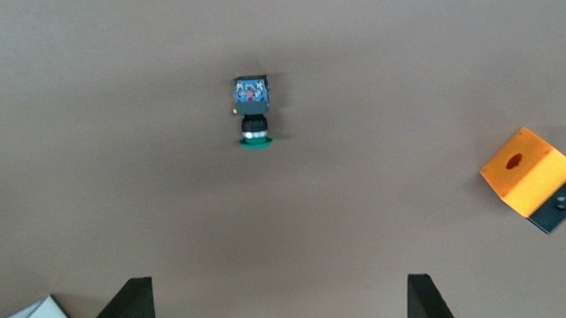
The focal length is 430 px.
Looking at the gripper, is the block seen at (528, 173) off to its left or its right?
Looks like right.

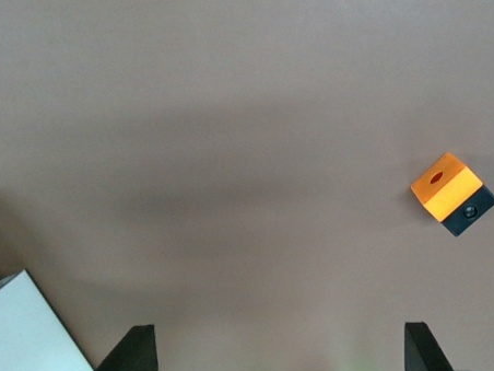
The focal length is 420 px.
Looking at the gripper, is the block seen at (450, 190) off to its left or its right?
Looks like right.

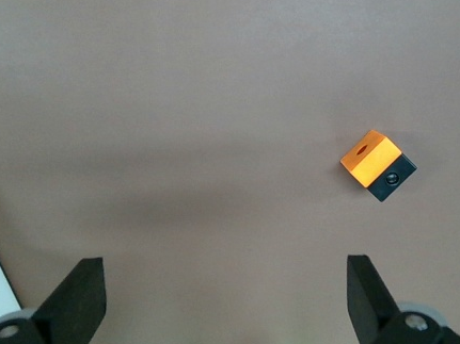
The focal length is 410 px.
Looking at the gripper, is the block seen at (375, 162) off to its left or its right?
Looks like right.

